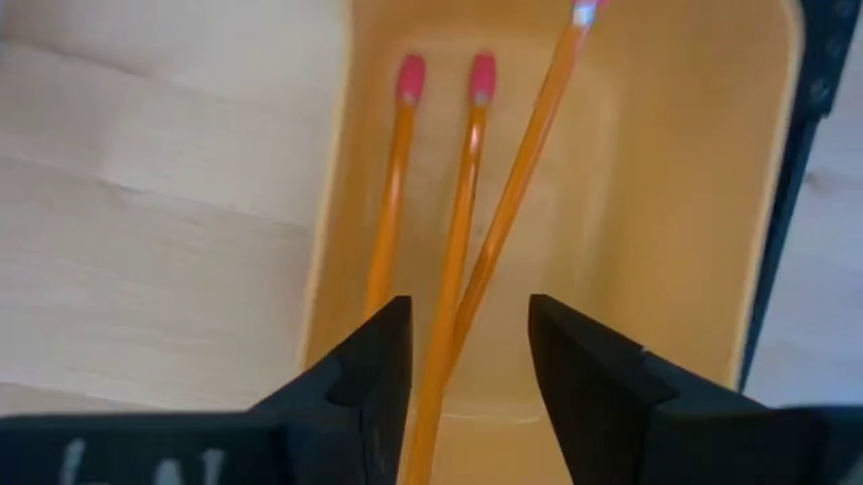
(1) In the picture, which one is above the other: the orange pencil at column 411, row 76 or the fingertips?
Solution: the orange pencil at column 411, row 76
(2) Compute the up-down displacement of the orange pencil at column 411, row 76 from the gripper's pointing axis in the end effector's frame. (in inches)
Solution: up by 2.2 inches
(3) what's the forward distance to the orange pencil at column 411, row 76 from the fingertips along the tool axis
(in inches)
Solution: 4.4 inches
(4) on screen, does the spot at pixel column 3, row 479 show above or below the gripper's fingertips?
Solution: below
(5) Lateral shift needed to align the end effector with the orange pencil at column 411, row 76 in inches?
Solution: left by 0.8 inches
